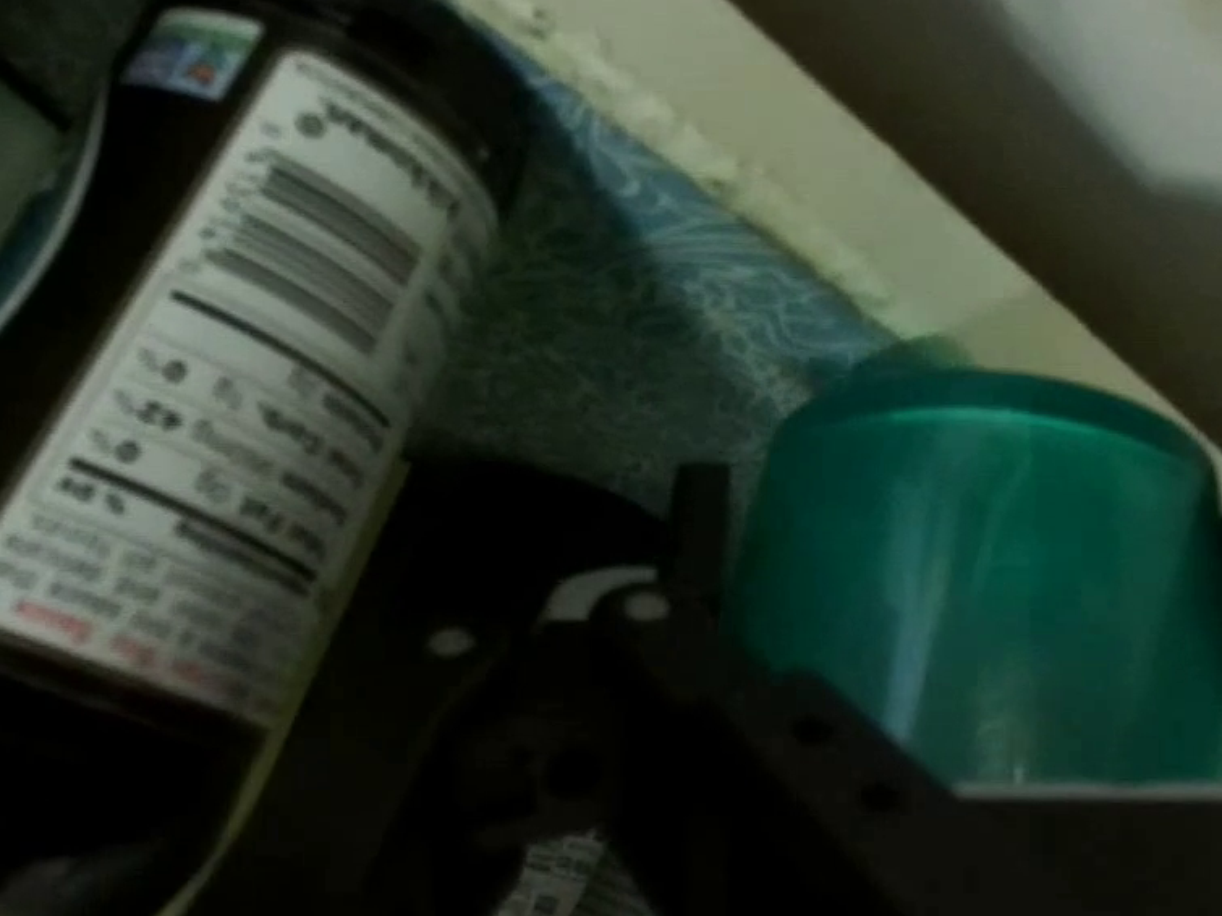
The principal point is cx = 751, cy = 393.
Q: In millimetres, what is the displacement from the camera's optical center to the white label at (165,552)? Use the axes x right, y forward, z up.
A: (-51, 104, -14)
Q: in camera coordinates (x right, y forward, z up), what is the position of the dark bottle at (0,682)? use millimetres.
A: (-61, 97, -23)
